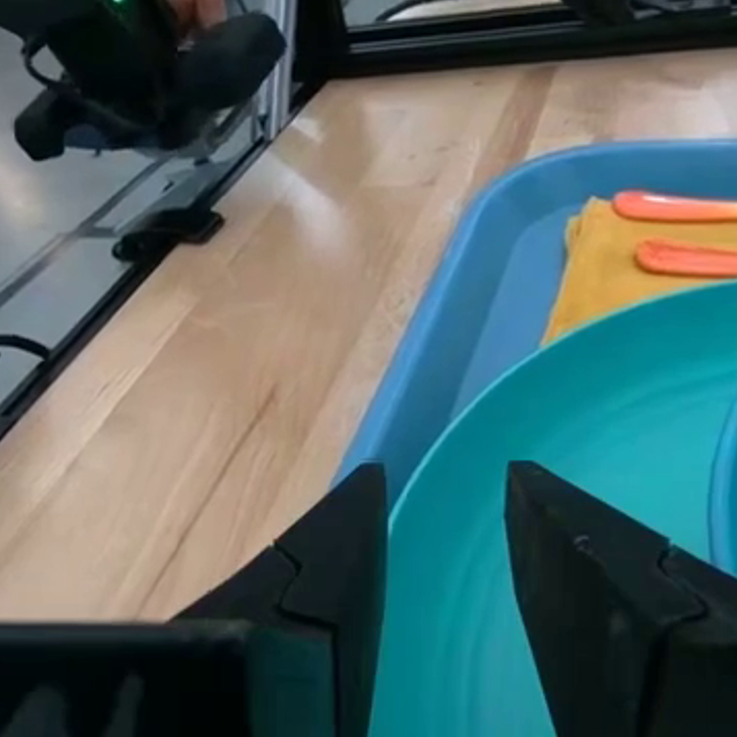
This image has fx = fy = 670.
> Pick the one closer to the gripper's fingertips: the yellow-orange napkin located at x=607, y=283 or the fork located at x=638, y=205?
The yellow-orange napkin
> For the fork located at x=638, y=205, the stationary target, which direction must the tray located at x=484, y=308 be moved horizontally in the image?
Right
